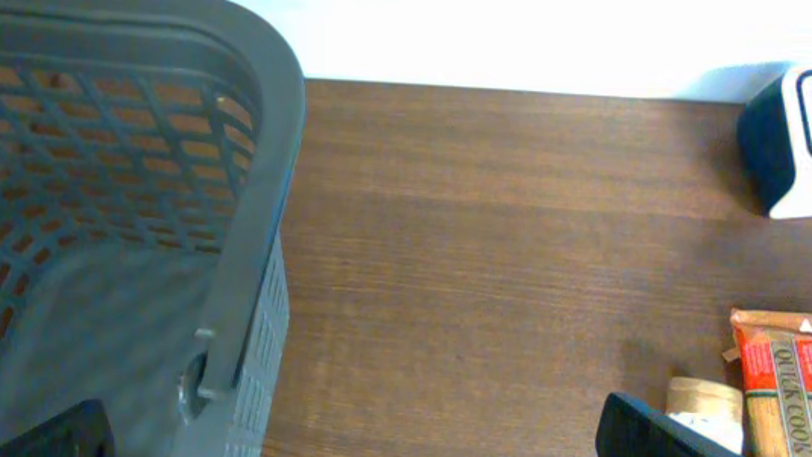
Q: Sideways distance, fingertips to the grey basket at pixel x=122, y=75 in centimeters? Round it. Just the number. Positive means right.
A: -12
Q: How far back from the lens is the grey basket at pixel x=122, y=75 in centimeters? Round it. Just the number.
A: 25
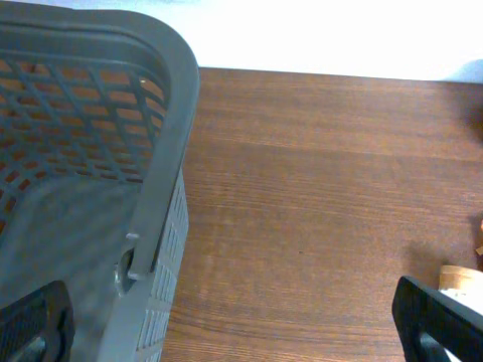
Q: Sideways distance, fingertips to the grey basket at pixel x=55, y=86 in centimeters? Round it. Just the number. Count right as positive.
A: -17
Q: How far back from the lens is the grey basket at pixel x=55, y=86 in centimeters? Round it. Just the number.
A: 30
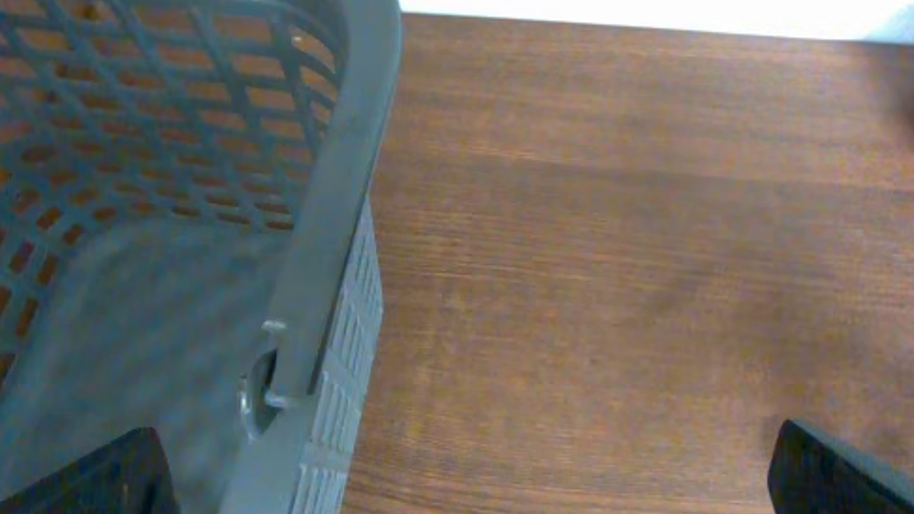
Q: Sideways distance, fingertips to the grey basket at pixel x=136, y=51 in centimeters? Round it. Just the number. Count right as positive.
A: -17
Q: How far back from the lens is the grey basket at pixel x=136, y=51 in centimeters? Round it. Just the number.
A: 30
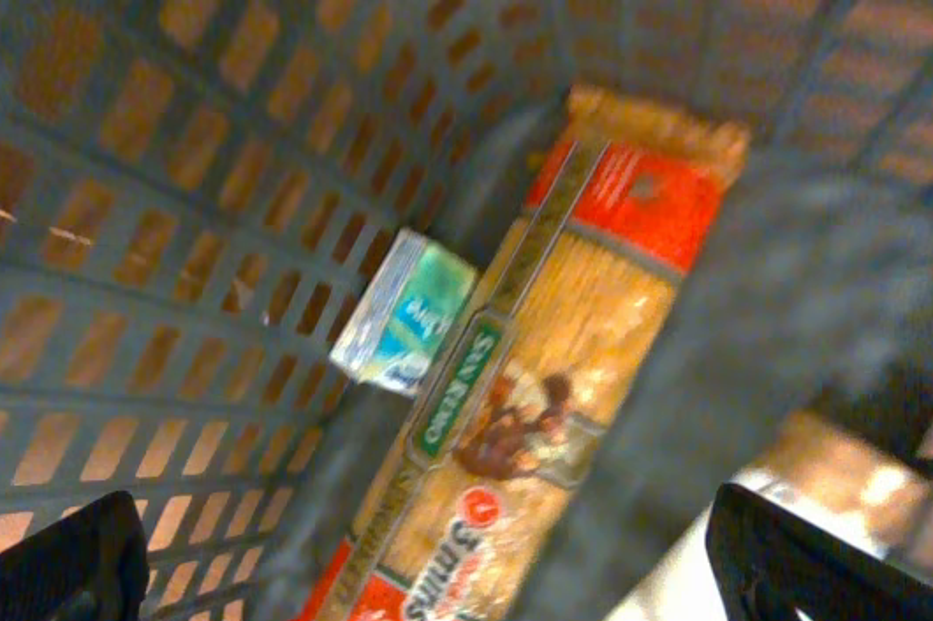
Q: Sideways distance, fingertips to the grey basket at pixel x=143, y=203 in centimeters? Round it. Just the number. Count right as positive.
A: -9
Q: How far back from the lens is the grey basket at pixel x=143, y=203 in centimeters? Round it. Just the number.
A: 18
